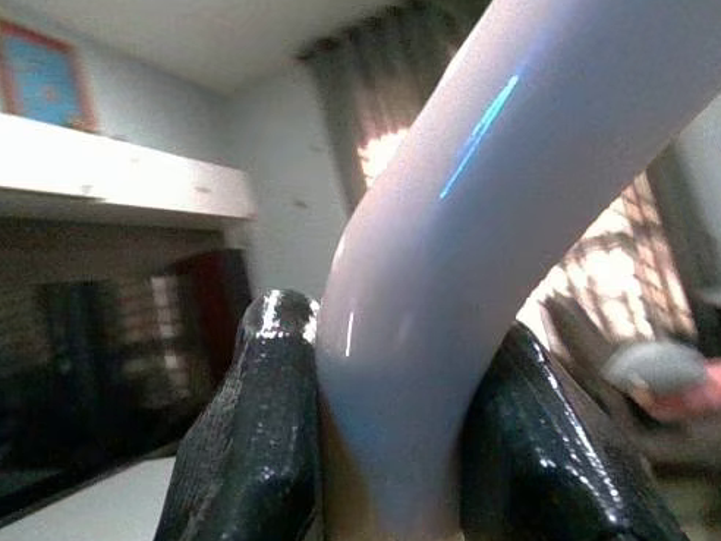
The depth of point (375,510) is 75 millimeters.
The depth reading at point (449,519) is 77 millimeters.
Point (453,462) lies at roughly 74 millimeters from the camera.
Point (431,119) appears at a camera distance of 69 millimeters.
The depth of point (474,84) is 66 millimeters.
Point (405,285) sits 66 millimeters from the camera.
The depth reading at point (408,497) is 74 millimeters.
